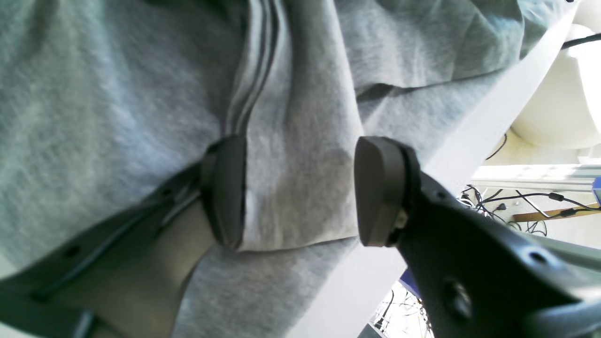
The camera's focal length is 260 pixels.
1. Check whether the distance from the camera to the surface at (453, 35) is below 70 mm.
No.
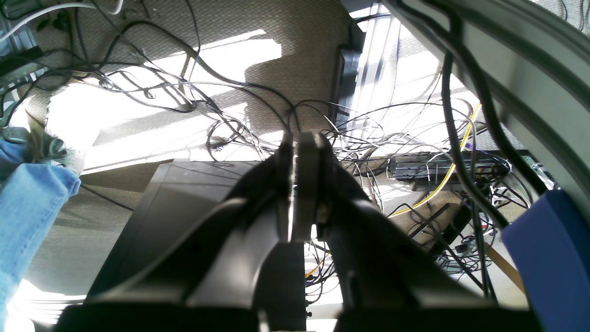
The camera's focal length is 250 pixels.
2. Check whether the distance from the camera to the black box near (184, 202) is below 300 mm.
No.
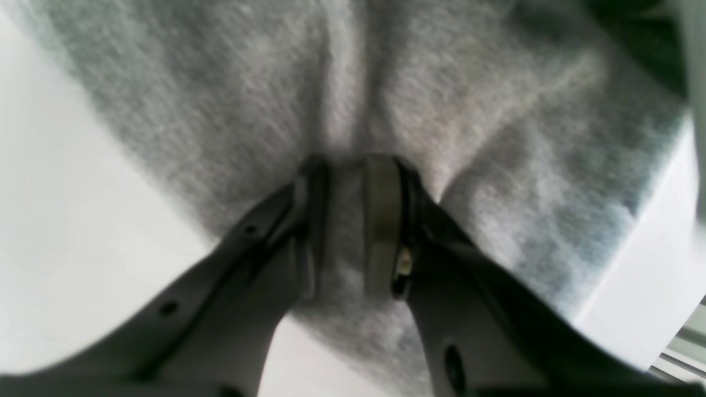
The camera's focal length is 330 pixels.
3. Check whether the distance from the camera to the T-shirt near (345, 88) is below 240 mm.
Yes.
